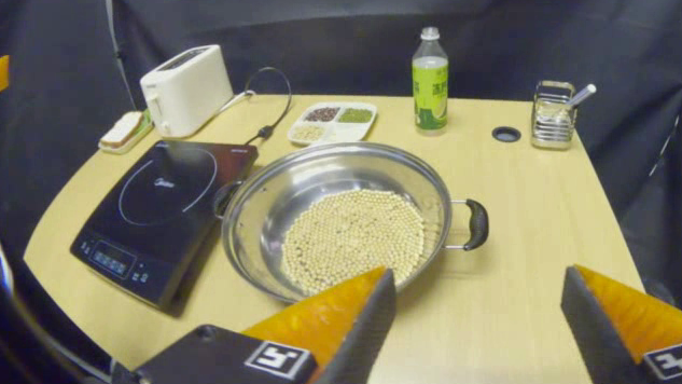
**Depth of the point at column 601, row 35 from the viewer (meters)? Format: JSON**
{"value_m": 0.560}

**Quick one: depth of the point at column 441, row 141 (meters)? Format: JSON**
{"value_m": 0.596}

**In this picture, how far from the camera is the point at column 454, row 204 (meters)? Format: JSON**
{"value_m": 0.466}

